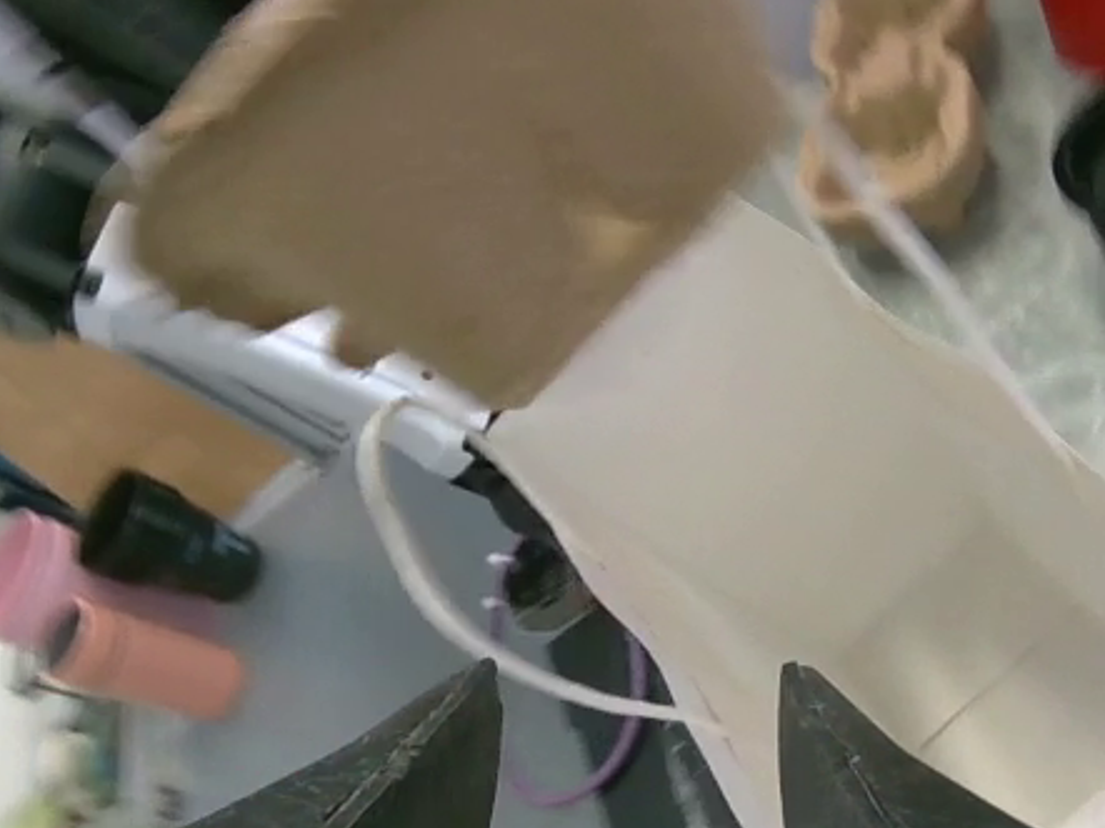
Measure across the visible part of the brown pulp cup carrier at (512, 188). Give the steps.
True size ≈ 7.1 cm
Edges: (136, 188), (728, 188)
Size in the image = 728 - 136 = 592 px
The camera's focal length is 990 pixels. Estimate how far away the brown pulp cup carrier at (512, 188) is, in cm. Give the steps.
Depth = focal length * true size / size in the image = 990 * 7.1 / 592 = 11.9 cm
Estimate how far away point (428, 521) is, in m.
0.764
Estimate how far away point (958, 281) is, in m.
0.576
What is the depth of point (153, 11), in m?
0.173
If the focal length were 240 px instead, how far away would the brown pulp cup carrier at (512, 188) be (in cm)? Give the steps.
Depth = focal length * true size / size in the image = 240 * 7.1 / 592 = 2.9 cm
